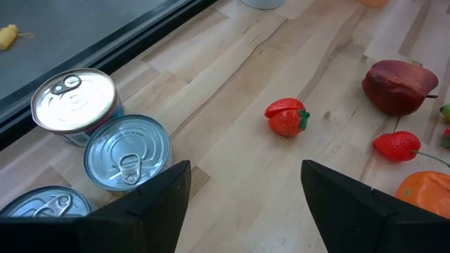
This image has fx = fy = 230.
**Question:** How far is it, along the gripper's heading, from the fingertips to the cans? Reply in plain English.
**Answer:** 113mm ahead.

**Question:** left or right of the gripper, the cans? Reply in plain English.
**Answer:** That's left.

